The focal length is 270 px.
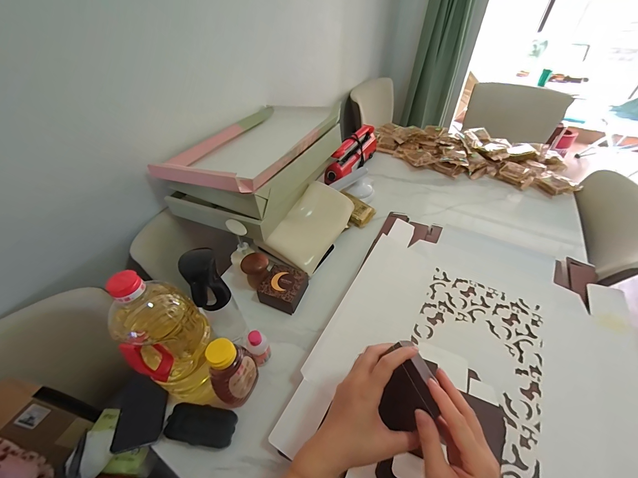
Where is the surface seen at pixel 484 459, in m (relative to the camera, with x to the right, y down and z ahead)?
(0.161, 0.215, 0.266)

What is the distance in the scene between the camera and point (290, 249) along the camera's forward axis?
0.68 metres

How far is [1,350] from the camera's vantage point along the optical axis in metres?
0.52

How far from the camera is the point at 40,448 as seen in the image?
481mm

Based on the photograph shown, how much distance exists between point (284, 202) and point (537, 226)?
27.63 inches

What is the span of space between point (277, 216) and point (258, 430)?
1.414ft

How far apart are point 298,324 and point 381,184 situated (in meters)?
0.56

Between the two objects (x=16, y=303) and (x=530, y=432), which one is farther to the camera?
(x=16, y=303)

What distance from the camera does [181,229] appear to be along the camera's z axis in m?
0.73

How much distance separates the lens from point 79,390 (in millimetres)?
627

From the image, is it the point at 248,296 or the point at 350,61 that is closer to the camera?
the point at 248,296

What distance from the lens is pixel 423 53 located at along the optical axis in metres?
1.53

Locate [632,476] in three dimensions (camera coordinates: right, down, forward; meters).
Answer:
(0.426, 0.322, 0.371)

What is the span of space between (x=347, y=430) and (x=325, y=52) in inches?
50.61

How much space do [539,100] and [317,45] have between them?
3.553 feet

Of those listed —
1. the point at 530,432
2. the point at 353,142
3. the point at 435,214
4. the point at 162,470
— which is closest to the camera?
the point at 530,432

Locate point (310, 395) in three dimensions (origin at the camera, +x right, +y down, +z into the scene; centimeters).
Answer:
(-1.5, 26.1, 45.6)

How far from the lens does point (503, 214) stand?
2.634 feet

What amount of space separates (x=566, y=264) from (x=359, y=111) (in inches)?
42.68

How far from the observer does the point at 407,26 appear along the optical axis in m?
1.60

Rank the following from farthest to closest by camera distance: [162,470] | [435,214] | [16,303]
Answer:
[435,214], [162,470], [16,303]

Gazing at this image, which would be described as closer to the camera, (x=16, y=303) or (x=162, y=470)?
(x=16, y=303)

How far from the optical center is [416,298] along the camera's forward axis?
590 millimetres
